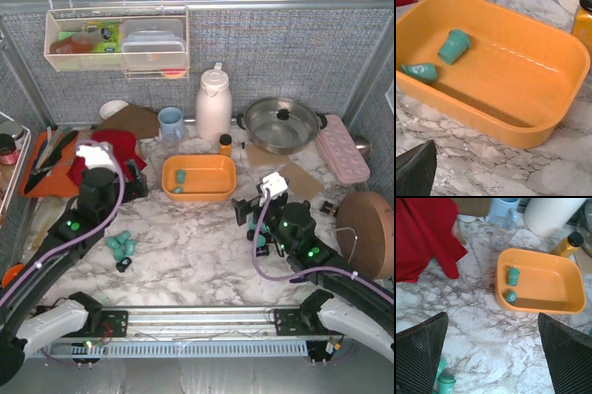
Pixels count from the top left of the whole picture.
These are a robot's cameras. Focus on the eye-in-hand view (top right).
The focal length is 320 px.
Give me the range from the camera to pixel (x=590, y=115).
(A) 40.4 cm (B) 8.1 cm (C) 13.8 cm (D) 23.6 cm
A
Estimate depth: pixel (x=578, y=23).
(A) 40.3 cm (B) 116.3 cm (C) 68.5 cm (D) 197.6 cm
A
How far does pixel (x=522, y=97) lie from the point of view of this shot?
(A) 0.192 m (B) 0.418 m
B
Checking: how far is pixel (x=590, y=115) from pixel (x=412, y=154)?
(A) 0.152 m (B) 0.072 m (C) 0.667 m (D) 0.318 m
D
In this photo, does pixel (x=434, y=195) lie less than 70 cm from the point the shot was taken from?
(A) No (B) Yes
B
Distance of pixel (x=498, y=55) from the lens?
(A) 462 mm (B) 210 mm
A
